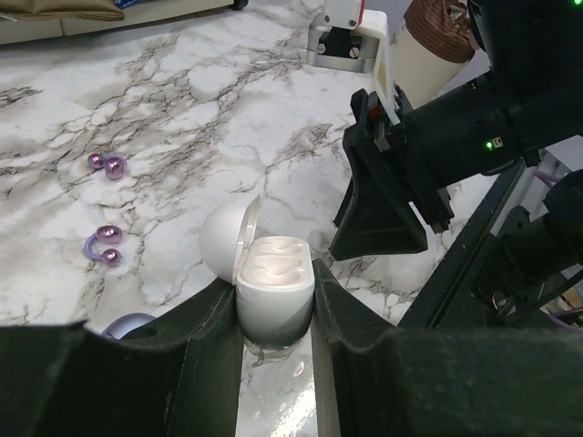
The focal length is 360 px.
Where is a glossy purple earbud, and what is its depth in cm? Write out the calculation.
Pixel: (114, 164)
Endpoints: (90, 155), (124, 172)
Apparent size = √((124 - 90)² + (172 - 155)²) = 38 px
True size ≈ 3.0 cm
Distance from the camera = focal length × true size / apparent size = 360 × 3.0 / 38 = 28.4 cm
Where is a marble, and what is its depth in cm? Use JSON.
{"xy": [215, 109], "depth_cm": 39.0}
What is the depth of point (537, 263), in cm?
39.8
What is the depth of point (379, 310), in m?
0.329
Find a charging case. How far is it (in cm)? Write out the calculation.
Pixel: (270, 269)
Endpoints: (228, 204), (302, 337)
Apparent size = √((302 - 228)² + (337 - 204)²) = 152 px
True size ≈ 4.6 cm
Distance from the camera = focal length × true size / apparent size = 360 × 4.6 / 152 = 10.9 cm
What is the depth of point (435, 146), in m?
0.216
